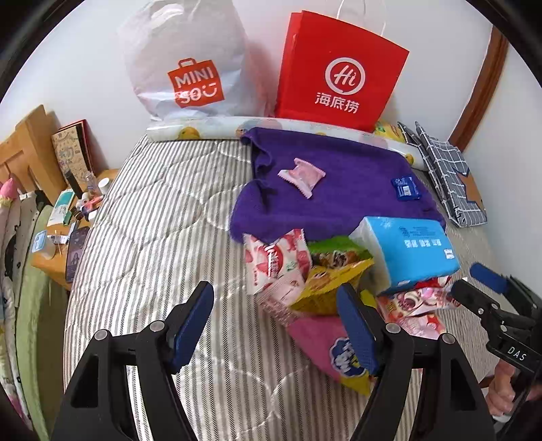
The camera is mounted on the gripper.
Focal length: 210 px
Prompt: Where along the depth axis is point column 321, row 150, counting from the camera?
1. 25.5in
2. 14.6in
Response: 2. 14.6in

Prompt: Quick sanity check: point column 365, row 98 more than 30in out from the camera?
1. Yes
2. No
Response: 2. No

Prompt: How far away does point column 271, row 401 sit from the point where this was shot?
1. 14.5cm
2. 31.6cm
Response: 1. 14.5cm

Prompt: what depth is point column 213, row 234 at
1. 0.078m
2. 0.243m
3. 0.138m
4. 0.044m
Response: 2. 0.243m

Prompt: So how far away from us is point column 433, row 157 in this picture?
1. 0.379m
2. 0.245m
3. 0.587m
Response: 1. 0.379m

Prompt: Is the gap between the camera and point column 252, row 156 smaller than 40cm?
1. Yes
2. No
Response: 1. Yes

